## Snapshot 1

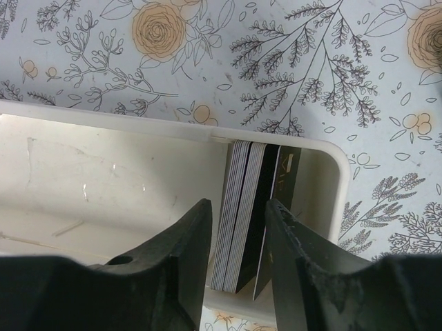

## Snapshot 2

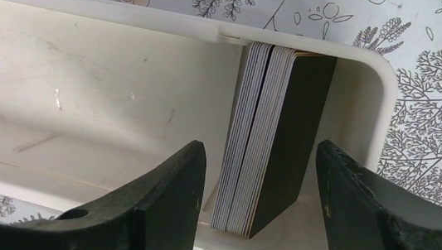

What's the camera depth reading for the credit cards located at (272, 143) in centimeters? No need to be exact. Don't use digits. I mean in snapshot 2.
fourteen centimetres
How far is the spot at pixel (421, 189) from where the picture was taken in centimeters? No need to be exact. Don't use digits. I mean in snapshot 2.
nineteen centimetres
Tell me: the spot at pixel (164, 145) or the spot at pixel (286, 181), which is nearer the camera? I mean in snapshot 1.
the spot at pixel (286, 181)
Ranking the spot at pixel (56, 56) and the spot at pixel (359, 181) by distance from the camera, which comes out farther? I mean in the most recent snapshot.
the spot at pixel (56, 56)
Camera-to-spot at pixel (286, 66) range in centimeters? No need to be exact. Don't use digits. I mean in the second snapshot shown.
thirteen centimetres
